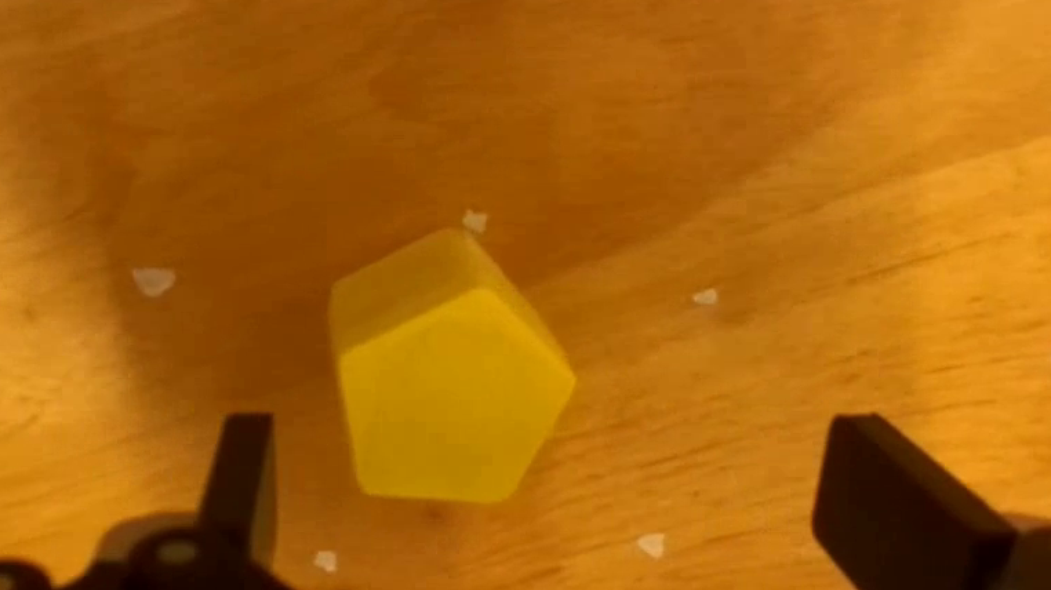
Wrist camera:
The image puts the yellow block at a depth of 172 mm.
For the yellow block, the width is 38 mm.
